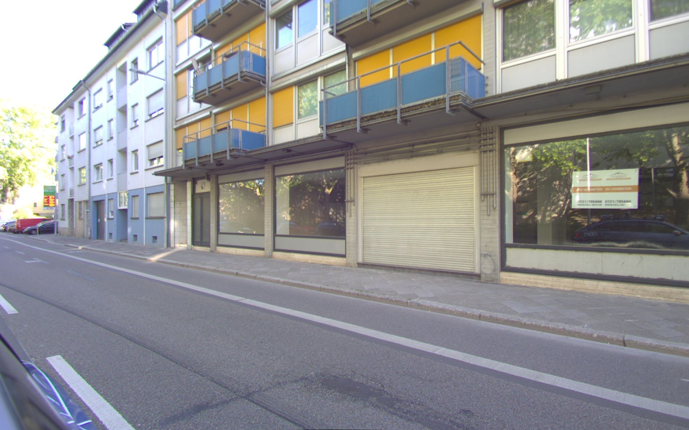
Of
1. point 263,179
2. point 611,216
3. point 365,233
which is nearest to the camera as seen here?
point 365,233

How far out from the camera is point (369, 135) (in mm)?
9434

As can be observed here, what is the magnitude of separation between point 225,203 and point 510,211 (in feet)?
39.6

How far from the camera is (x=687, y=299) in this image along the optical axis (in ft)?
19.3

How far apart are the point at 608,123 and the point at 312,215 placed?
15148 mm

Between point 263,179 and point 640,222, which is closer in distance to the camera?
point 263,179

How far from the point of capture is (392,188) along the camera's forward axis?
9.75 m

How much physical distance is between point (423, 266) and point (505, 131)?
363 cm

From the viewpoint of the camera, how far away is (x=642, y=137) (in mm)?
6938

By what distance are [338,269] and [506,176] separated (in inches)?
199

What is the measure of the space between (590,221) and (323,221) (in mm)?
13921

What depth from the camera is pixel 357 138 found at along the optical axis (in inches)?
385

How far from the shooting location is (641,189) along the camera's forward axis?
629 centimetres

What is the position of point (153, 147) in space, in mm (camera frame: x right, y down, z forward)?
(-10684, -3717, 20539)

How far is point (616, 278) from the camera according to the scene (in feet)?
21.4

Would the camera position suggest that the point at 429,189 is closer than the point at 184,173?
Yes

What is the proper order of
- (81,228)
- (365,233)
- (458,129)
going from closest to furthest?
(458,129), (365,233), (81,228)

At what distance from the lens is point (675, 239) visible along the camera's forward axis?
16.1 meters

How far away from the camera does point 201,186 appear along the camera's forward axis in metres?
16.8

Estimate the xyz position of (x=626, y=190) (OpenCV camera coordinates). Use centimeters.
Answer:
(516, -41, 644)

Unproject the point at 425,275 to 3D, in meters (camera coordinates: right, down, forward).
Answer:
(2.15, 1.50, 8.98)

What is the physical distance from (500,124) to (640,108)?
235 centimetres

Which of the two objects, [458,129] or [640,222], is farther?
[640,222]
